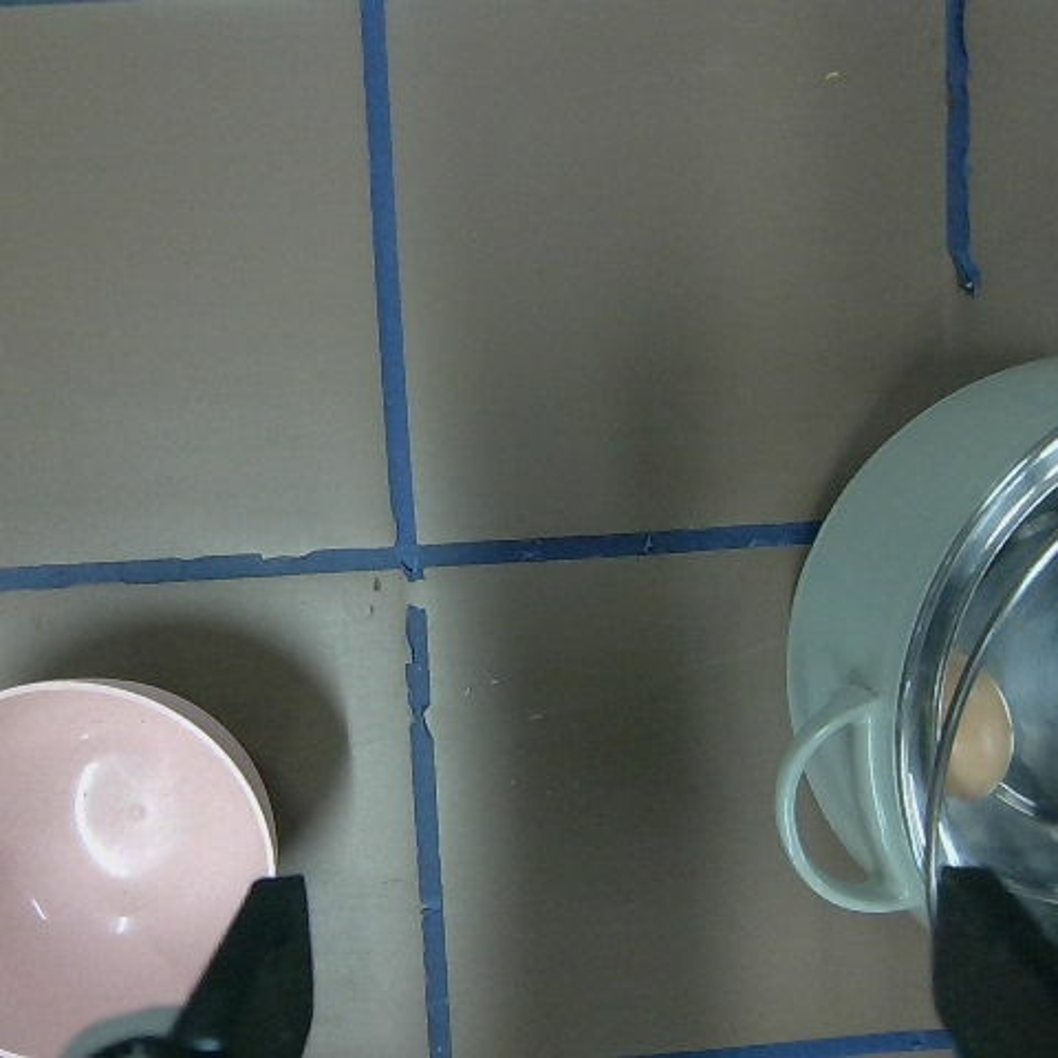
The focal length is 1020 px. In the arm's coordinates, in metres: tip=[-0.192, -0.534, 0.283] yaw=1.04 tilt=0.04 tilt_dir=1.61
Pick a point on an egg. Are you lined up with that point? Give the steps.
Egg: at (981, 750)
Spot straight below the gripper: (540, 610)
Gap right in the picture ≈ 0.166 m
Gap up in the picture ≈ -0.046 m
Picture right, in the arm's axes = (cos(yaw), sin(yaw)) = (cos(1.04), sin(1.04)) = (0.506, 0.862)
Picture up, in the arm's axes = (-sin(yaw), cos(yaw)) = (-0.862, 0.506)
Move = gap right × picture right + gap up × picture up = 0.166 × (0.506, 0.862) + (-0.046) × (-0.862, 0.506) = (0.124, 0.120) m
New position = tip + move = (-0.192, -0.534) + (0.124, 0.120) = (-0.068, -0.414) m
Distance to move = √(0.124² + 0.120²) = 0.173 m
Lined up (within 0.02 m)? 0.173 ≥ 0.02, so no
